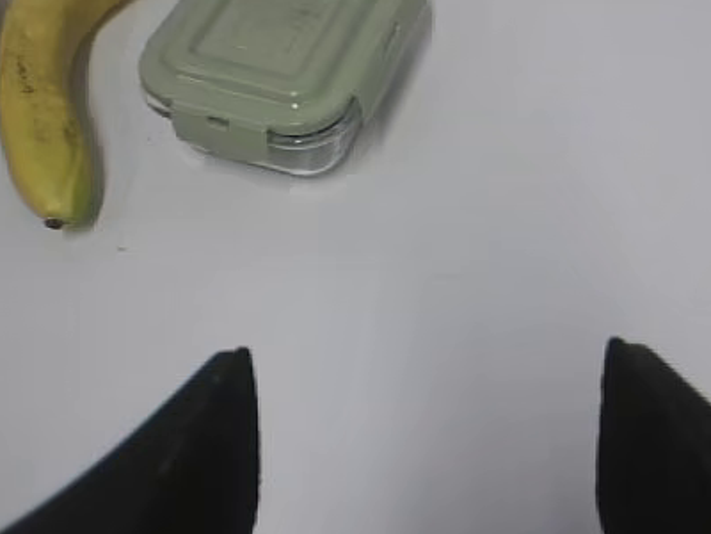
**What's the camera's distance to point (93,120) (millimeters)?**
459 millimeters

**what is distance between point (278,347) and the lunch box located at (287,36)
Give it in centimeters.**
14.1 centimeters

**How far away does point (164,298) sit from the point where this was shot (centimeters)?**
39.9 centimeters

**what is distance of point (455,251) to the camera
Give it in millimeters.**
397 millimeters

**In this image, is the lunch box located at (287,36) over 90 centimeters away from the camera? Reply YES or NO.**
NO

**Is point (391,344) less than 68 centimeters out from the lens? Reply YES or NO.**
YES

